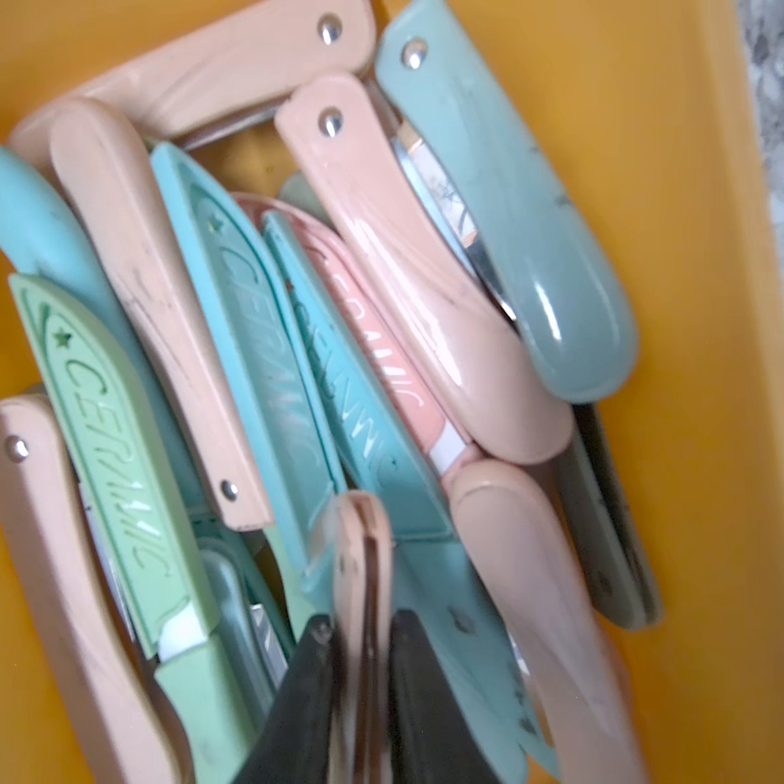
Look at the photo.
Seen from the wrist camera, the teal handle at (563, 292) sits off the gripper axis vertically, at 0.064 m up.
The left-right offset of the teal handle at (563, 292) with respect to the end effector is 0.044 m right.
